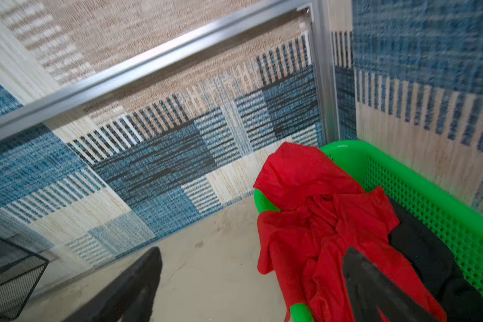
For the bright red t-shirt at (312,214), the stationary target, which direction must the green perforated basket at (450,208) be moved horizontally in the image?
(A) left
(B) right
(A) left
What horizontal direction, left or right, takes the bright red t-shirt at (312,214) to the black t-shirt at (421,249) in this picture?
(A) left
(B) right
(B) right
